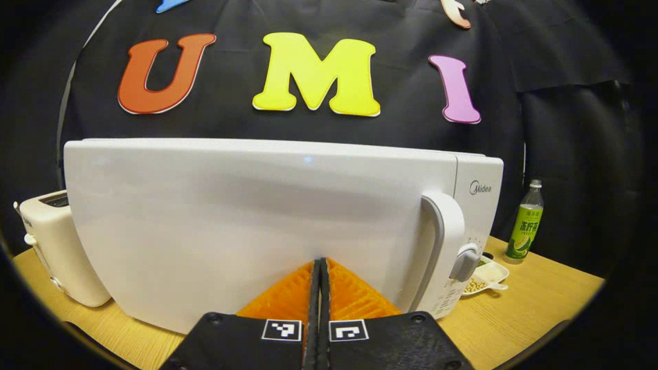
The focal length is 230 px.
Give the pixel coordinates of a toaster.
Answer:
(52, 241)

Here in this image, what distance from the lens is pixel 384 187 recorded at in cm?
13.3

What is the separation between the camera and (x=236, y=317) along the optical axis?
0.221ft

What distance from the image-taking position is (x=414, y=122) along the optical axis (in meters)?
0.525

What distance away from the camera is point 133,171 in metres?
0.099

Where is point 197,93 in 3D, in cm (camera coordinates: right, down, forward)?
(-32.3, -25.2, 42.9)

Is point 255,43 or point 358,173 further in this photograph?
point 255,43

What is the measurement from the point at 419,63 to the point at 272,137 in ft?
1.595

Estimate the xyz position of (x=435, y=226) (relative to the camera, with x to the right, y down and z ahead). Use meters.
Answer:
(0.067, 0.030, 0.125)

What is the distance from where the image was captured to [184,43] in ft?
1.282

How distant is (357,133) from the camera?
0.513 metres

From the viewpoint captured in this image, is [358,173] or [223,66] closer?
[358,173]

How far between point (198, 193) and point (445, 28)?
0.897m

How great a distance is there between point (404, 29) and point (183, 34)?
0.678m

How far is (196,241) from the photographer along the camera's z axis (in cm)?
11.8

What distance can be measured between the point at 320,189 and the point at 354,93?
0.462 m

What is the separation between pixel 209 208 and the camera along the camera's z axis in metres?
0.115

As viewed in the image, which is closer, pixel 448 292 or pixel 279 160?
pixel 279 160

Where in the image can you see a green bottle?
(526,224)

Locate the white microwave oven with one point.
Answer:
(256,227)
